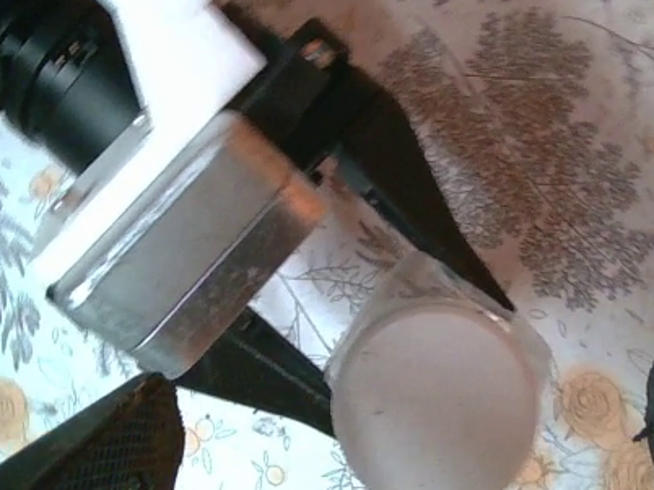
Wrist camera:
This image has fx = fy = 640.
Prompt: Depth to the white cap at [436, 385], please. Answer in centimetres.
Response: 11.8 centimetres

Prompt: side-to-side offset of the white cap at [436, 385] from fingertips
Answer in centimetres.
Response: 0.5 centimetres to the right

